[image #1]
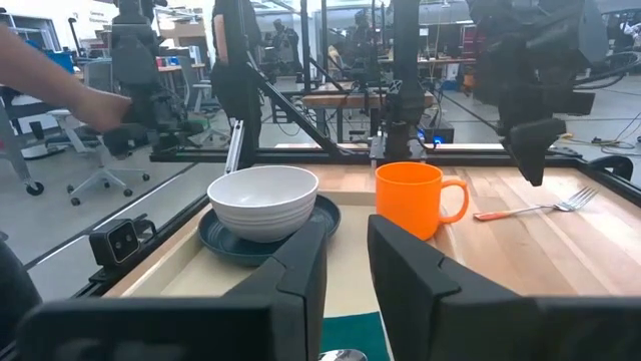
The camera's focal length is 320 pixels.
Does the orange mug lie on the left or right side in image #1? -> right
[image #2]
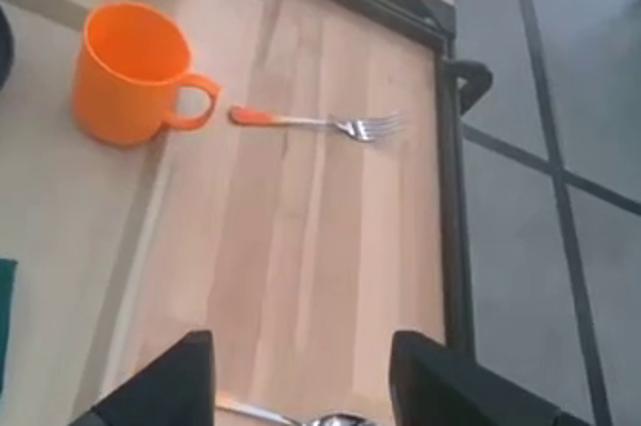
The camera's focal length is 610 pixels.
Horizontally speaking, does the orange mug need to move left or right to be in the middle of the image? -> right
